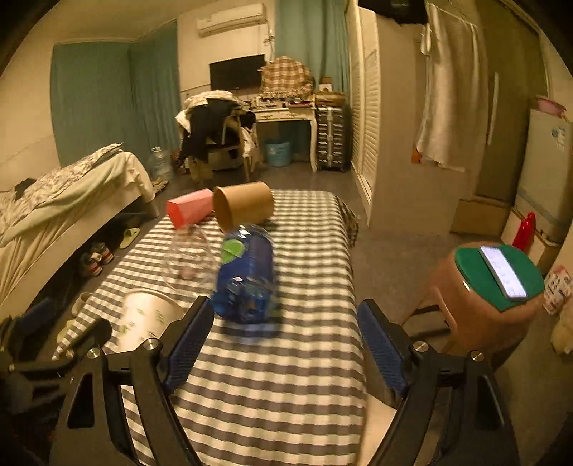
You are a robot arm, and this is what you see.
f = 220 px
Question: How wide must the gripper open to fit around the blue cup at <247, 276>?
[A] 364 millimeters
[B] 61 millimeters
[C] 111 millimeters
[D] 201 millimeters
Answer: B

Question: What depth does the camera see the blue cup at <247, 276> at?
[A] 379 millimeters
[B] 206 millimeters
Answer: B

